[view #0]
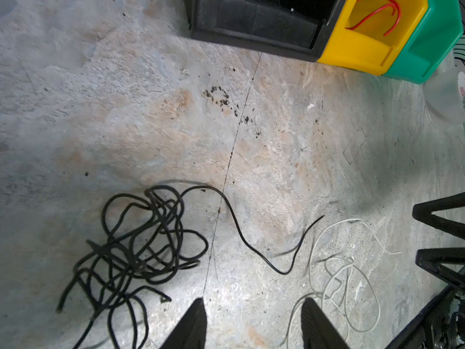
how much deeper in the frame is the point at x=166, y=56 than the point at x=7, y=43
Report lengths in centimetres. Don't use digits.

Four centimetres

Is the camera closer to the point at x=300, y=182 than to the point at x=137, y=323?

No

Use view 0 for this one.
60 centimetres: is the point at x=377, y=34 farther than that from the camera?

No

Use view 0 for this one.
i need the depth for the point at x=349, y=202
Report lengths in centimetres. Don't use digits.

Twenty-four centimetres

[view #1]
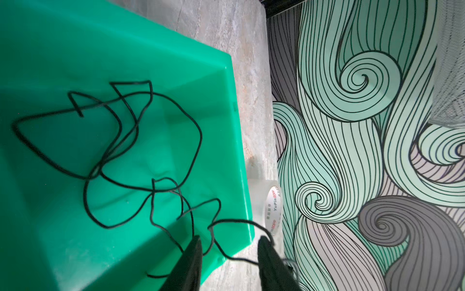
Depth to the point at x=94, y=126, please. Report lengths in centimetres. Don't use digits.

Eleven centimetres

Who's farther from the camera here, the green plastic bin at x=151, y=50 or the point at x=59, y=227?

The point at x=59, y=227

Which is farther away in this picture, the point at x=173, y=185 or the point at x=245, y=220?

The point at x=173, y=185

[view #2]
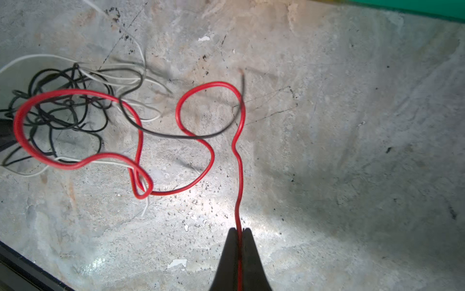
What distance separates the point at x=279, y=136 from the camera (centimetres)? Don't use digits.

Fourteen centimetres

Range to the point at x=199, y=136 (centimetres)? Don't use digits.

Sixteen centimetres

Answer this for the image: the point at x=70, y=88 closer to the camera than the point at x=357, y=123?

No

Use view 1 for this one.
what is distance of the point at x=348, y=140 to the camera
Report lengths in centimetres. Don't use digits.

Forty centimetres

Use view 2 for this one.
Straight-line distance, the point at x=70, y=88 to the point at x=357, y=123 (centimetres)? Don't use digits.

Twenty-nine centimetres

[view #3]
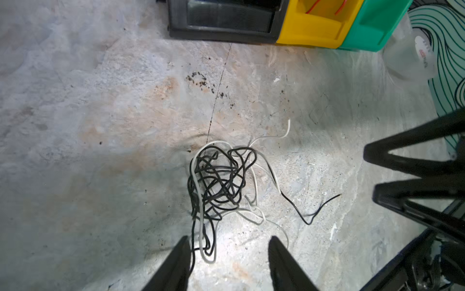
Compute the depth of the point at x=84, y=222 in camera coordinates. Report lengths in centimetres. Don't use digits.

Twelve centimetres

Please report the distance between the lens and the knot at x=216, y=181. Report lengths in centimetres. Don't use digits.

Sixteen centimetres

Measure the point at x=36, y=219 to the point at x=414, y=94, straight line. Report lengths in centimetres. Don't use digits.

Sixty-six centimetres

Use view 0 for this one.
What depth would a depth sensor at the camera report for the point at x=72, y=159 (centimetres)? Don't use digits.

Thirteen centimetres

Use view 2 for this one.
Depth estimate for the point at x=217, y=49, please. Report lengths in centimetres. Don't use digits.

Fifteen centimetres

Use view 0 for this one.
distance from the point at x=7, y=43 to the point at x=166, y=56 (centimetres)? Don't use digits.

Eight centimetres

